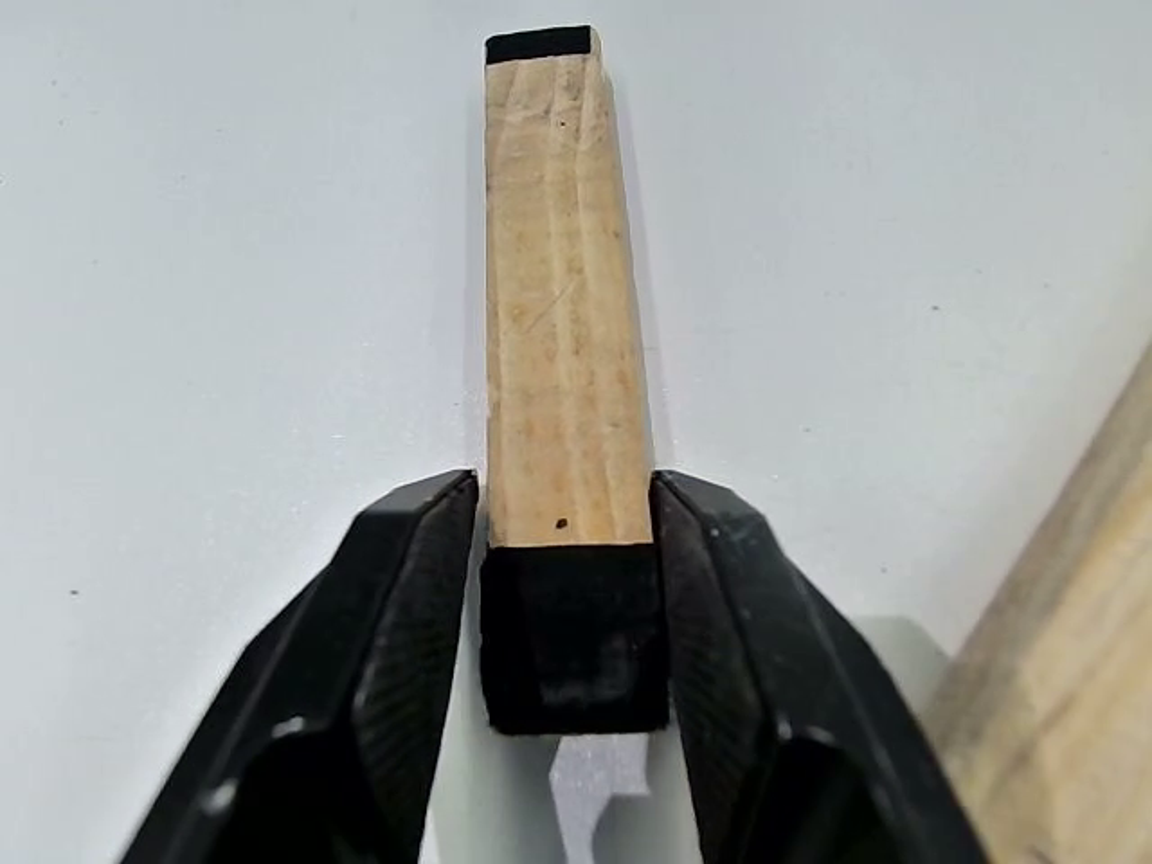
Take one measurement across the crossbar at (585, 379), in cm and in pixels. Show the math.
True span ≈ 2.9 cm
Endpoints: (486, 379), (643, 379)
Apparent span = 643 − 486 = 157 px
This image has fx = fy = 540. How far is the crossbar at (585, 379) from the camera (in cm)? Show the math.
Distance from the camera = focal length × true span / apparent span = 540 × 2.9 / 157 = 10.0 cm
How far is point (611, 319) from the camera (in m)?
0.103
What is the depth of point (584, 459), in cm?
9.5
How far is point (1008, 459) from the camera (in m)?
0.096
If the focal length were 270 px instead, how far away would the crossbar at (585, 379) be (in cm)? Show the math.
Distance from the camera = focal length × true span / apparent span = 270 × 2.9 / 157 = 5.0 cm
